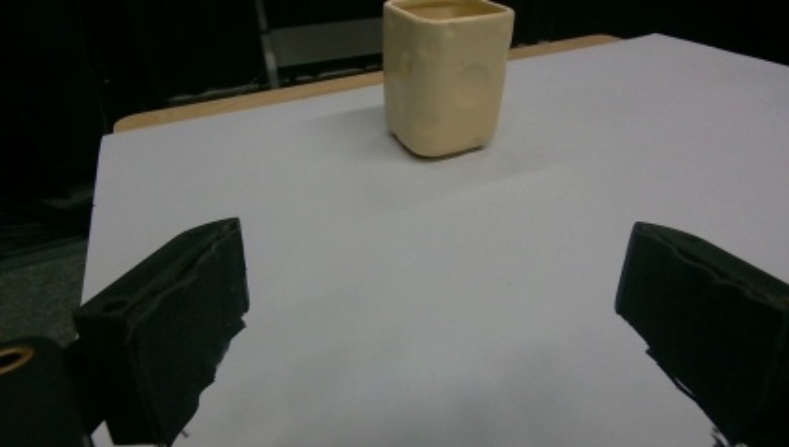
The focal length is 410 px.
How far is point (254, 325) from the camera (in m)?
0.214
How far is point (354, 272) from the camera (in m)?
0.244
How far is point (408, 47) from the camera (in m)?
0.298
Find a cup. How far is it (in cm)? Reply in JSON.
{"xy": [449, 75], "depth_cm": 29.8}
